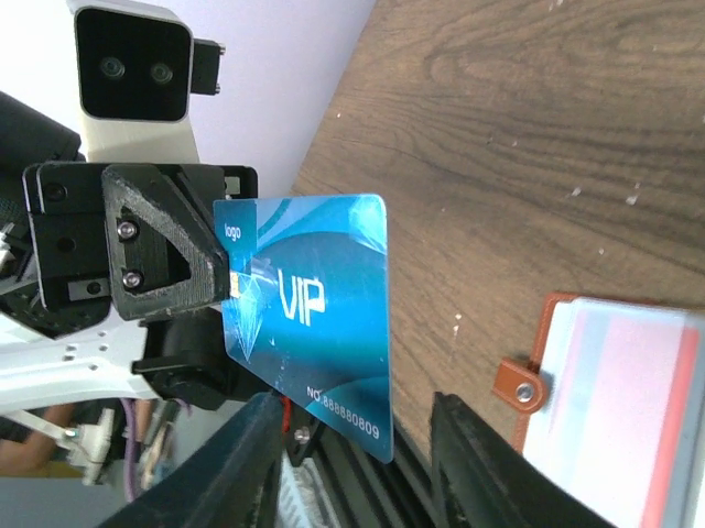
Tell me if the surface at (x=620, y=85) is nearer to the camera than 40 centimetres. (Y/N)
Y

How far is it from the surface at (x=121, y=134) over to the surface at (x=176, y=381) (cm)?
about 25.9 centimetres

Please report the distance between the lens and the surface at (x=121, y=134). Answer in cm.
about 18.3 centimetres

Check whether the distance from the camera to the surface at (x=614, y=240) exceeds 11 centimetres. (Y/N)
Y

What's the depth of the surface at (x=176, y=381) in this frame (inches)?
about 14.9 inches

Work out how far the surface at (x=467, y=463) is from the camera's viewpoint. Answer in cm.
about 6.5 centimetres

